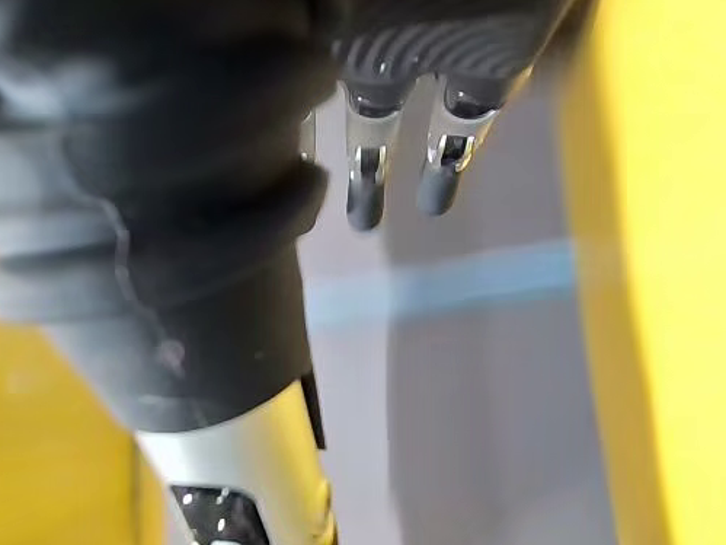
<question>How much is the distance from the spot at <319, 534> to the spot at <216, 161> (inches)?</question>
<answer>3.5 in.</answer>
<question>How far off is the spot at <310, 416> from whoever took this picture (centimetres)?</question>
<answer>10.1 cm.</answer>
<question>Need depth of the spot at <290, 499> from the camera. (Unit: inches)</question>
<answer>3.6 in.</answer>
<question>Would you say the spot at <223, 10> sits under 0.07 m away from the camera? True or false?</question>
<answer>True.</answer>
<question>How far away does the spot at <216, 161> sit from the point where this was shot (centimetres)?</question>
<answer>6.1 cm.</answer>
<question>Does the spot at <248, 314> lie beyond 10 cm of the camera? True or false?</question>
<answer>False.</answer>
